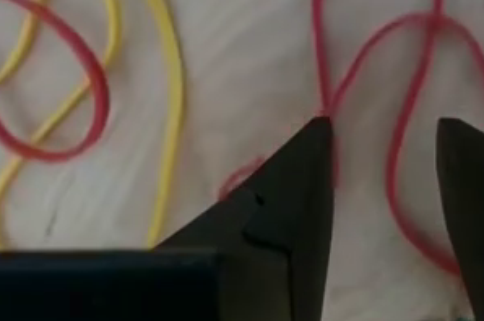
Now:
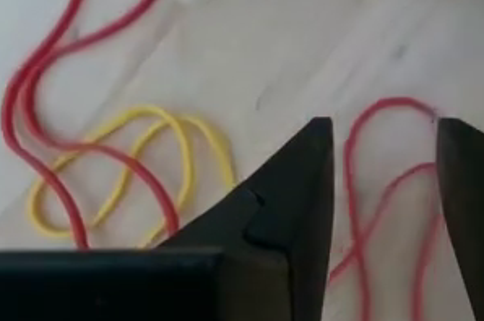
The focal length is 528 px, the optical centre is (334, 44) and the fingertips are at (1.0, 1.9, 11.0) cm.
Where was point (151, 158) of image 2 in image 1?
[63, 2]
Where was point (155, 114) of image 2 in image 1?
out of view
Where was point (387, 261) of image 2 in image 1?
[360, 124]
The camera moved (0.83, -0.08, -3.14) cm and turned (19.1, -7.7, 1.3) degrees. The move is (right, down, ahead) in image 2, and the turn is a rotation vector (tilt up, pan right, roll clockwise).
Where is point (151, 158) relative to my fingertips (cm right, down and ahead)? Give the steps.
Same point in image 1: (63, 2)
Lens distortion: small
Without the rotation = (63, 2) rotated by (-19.1, 7.7, -1.3) degrees = (142, 184)
Disparity in y = 184 - 158 = 26 px
Pixels from centre = 184 - 44 = 140 px
Depth = (focal length × move down - pixels from centre × move ahead) / disparity = (528 × (-0.08) - 140 × (-3.14)) / 26 = (-42.24 - (-439.6)) / 26 = 397.36 / 26 = 15.3 cm
Right of the camera = (x - centre x) × depth / focal length = (151 - 334) × 15.3 / 528 = -5.3 cm
Down from the camera = (y - centre y) × depth / focal length = (158 - 44) × 15.3 / 528 = 3.3 cm
Offset = (right, down, depth) - fingertips = (-5.3, 3.3, 15.3) - (1.0, 1.9, 11.0) = (-6.3, 1.4, 4.3) cm
Between the fingers? no
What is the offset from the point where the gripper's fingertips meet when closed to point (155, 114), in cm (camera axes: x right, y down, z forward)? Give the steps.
Same point in image 1: out of view, so can't triangulate
Estimated depth ≈ 16.3 cm
Right of the camera = (x - centre x) × depth / focal length = (155 - 334) × 16.3 / 528 = -5.5 cm
Down from the camera = (y - centre y) × depth / focal length = (114 - 44) × 16.3 / 528 = 2.2 cm
Offset = (right, down, depth) - fingertips = (-5.5, 2.2, 16.3) - (1.0, 1.9, 11.0) = (-6.5, 0.3, 5.3) cm
Between the fingers? no
